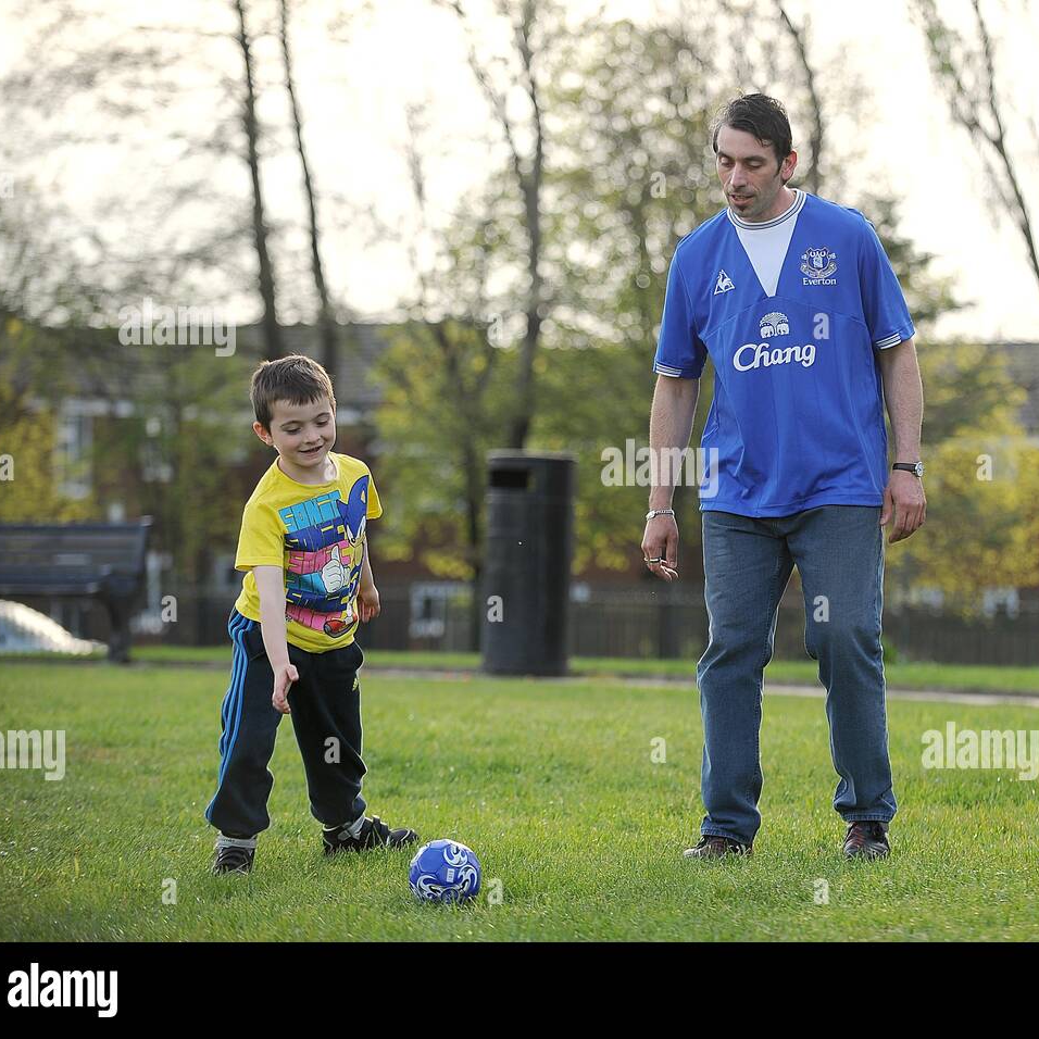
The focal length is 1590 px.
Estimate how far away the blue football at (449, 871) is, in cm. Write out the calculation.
Edges: (408, 871), (481, 871)
Actual span ≈ 21.1 cm
Apparent span = 481 − 408 = 73 px
Depth = focal length × actual span ÷ apparent span = 1590 × 21.1 ÷ 73 = 459.6 cm
